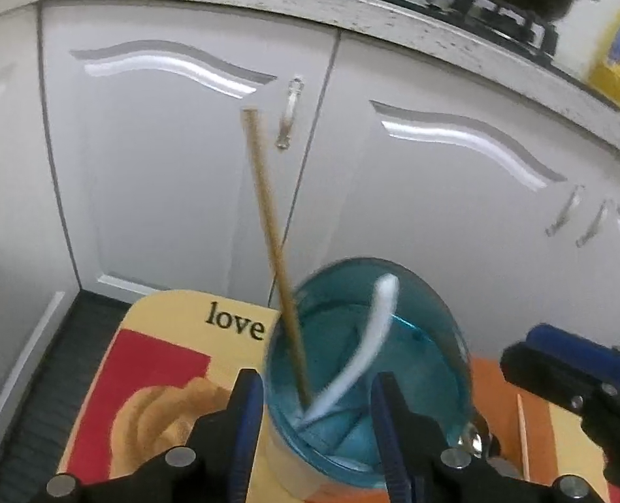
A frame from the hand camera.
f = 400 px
distant one of the blue translucent cup @ (424, 367), the patterned cloth @ (161, 377): The patterned cloth
distance camera to pixel (99, 297): 89 cm
farther target (the white plastic spoon @ (364, 348), pixel (247, 66)): Pixel (247, 66)
viewer distance to the metal utensil @ (477, 438): 30 cm
